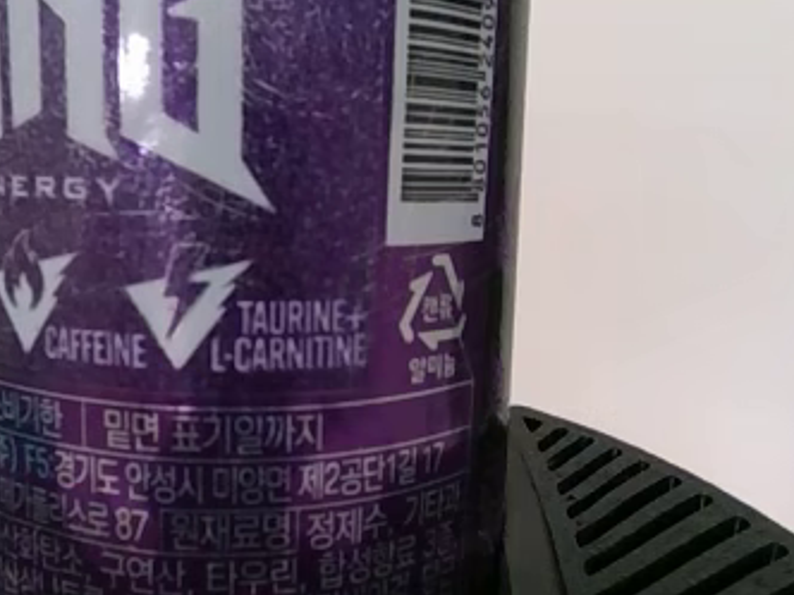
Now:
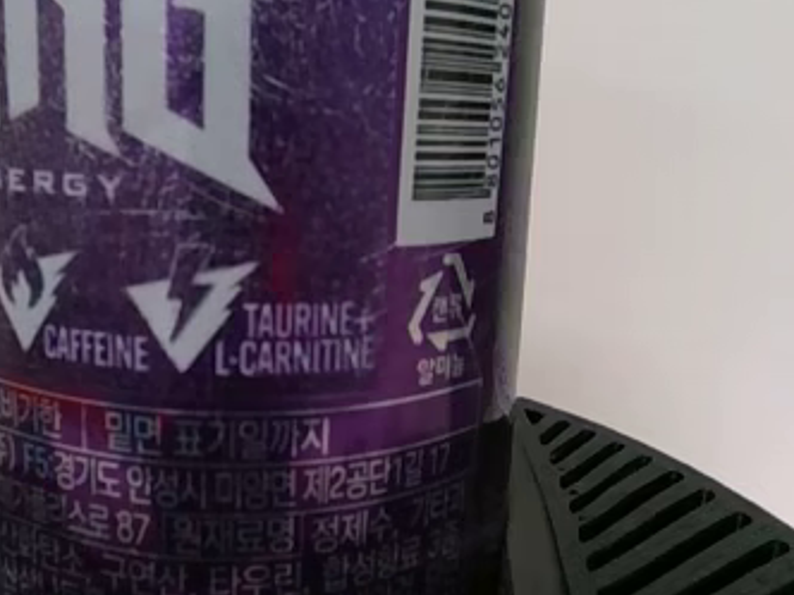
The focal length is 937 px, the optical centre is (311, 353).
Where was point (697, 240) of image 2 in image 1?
[523, 330]
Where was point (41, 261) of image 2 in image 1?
moved
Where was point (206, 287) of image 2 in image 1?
moved
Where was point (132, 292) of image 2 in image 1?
moved
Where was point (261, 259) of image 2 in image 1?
moved
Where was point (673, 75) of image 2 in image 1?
hidden
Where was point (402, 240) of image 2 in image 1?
moved
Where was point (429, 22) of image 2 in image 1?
moved
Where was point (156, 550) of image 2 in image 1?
moved
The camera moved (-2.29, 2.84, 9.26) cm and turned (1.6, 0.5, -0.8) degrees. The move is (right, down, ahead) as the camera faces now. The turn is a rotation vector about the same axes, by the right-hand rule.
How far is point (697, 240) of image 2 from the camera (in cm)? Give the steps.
Same point in image 1: (523, 330)
Lens distortion: small
Corrected for the turn = (523, 330) rotated by (-1.6, -0.5, 0.8) degrees = (514, 359)
Shift in x = 514 - 697 = -183 px
Pixels from centre = 514 - 311 = 203 px
Depth = (focal length * move right - pixels from centre * move ahead) / shift = (937 * (-2.29) - 203 * 9.26) / (-183) = (-2145.73 - 1879.78) / (-183) = -4025.51 / (-183) = 22.0 cm
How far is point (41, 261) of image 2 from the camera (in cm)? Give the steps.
Same point in image 1: it moved, so can't triangulate
Depth by eye ~ 7.8 cm
